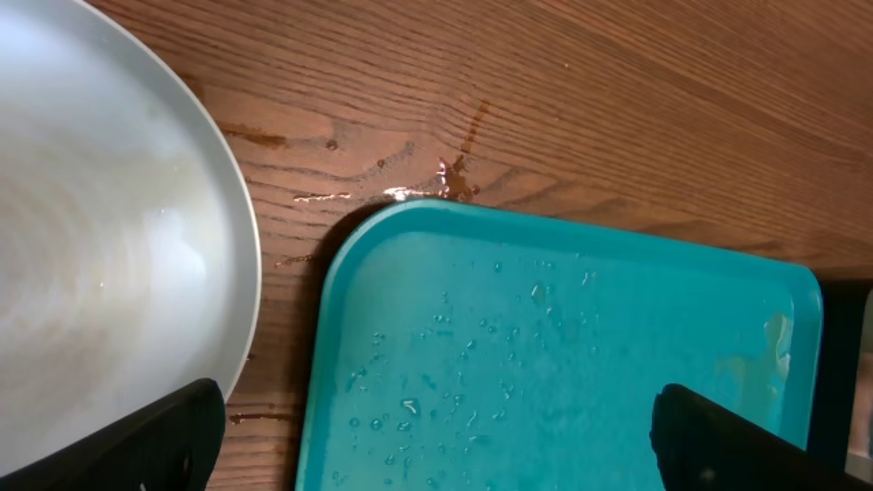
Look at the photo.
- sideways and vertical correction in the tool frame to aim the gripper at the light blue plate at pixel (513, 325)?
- 4.2 centimetres right, then 7.4 centimetres down
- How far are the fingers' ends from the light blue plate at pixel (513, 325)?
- 15.6 centimetres
